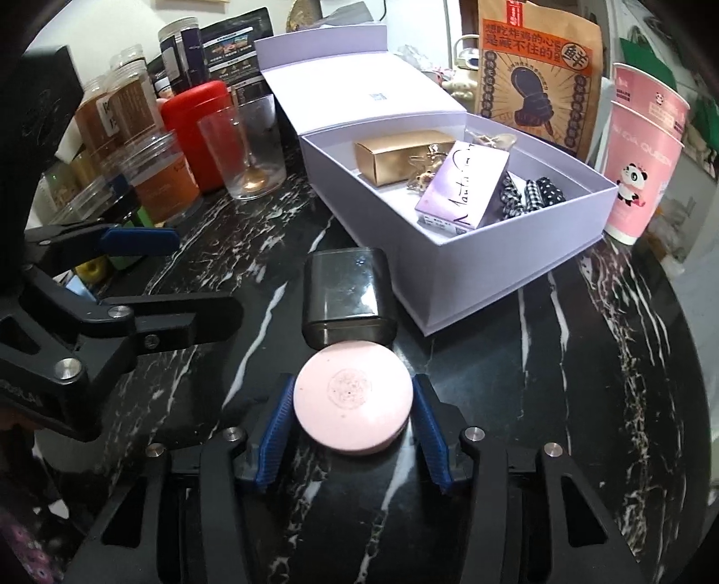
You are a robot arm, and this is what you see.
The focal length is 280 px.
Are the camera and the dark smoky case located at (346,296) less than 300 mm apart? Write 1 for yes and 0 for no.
1

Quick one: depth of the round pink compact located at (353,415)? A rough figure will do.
I'd say 101 mm.

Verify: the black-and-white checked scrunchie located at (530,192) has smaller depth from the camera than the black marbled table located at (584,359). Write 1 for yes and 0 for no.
0

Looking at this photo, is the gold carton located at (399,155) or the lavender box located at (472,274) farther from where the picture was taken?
The more distant is the gold carton.

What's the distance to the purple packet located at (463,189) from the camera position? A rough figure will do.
Maybe 182 mm.

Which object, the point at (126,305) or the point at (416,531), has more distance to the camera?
The point at (416,531) is the more distant one.

